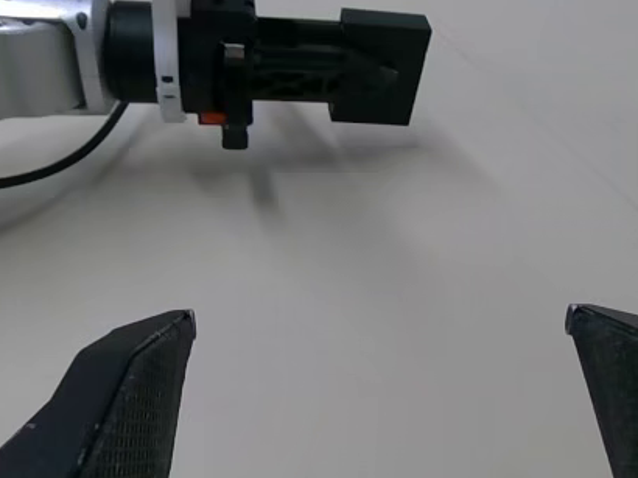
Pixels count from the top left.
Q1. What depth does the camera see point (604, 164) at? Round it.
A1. 35 cm

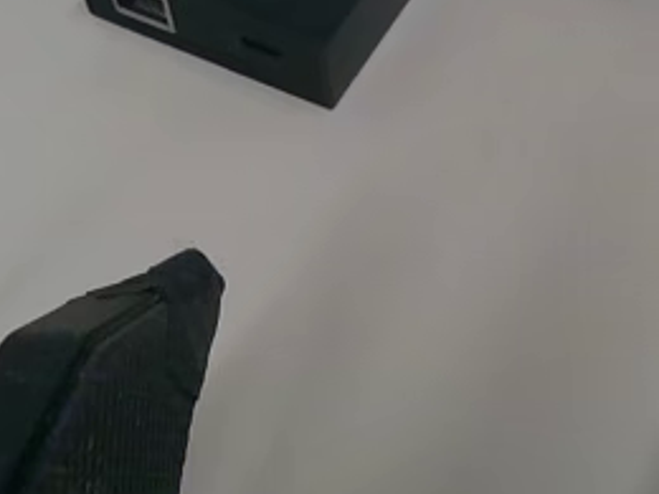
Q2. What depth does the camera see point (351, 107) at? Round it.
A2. 19 cm

